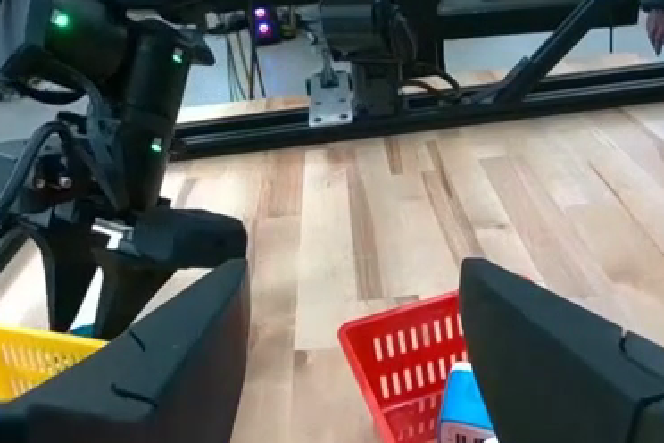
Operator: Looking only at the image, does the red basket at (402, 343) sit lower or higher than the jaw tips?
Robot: lower
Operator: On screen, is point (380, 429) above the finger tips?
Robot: no
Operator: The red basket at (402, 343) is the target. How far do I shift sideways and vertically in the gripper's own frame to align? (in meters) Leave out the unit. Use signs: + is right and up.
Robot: [+0.040, -0.133]
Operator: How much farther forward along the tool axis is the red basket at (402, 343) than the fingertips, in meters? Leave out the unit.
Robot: 0.164
